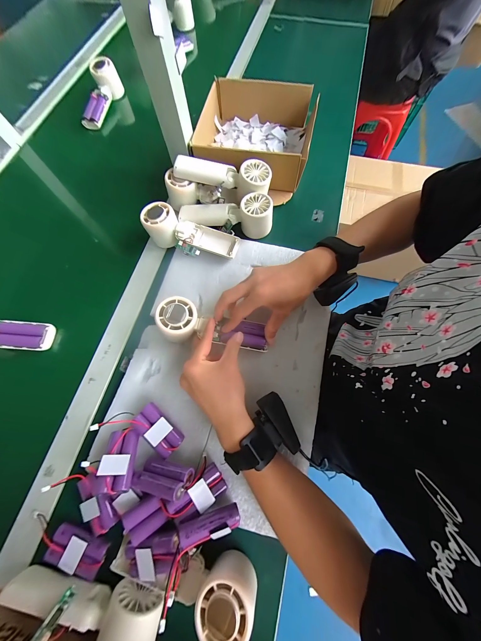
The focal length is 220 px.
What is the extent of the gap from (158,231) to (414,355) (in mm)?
398

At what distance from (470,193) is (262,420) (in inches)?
13.64

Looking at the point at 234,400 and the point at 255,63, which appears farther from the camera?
the point at 255,63

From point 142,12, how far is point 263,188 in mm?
230

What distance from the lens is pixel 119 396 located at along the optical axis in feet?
1.05

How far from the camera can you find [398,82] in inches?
34.32

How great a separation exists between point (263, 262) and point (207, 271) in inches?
3.84

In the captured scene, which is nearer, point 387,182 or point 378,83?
point 378,83

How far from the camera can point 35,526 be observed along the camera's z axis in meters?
0.28

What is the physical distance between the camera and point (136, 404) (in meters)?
0.31

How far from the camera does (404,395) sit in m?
0.23

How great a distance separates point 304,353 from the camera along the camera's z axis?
0.33 m

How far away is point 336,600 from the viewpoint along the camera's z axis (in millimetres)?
213

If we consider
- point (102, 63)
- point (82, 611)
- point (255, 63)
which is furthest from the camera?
point (255, 63)

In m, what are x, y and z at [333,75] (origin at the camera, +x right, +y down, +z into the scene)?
(0.336, -0.885, 0.801)

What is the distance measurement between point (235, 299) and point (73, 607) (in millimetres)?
366

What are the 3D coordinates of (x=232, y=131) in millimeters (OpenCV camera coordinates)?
(-18, -413, 486)

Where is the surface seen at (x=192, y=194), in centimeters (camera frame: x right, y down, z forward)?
(-8.7, -22.6, 40.1)

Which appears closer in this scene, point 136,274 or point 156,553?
point 156,553

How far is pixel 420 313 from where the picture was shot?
0.25 m

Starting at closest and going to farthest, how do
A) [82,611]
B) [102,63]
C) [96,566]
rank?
1. [82,611]
2. [96,566]
3. [102,63]

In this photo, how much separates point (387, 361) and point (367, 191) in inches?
38.44

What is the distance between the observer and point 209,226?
1.293ft
